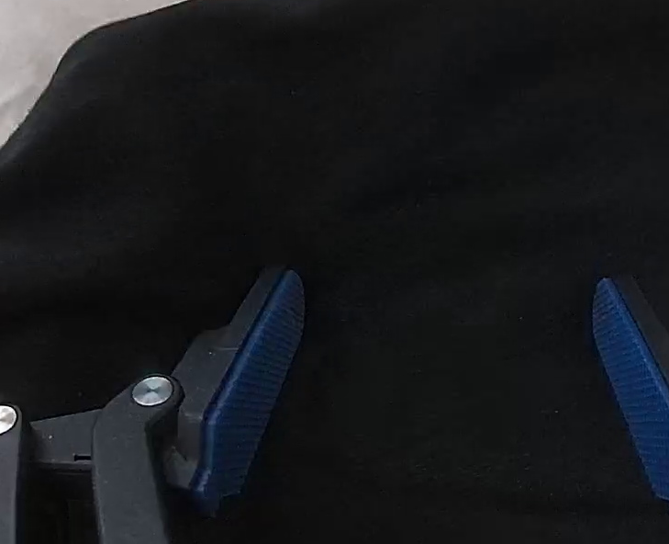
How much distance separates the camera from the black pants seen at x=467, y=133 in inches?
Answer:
The camera is 5.3 inches from the black pants seen at x=467, y=133.
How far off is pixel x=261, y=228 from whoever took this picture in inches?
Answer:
5.3 inches or so.
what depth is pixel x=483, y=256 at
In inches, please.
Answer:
Depth: 5.2 inches.
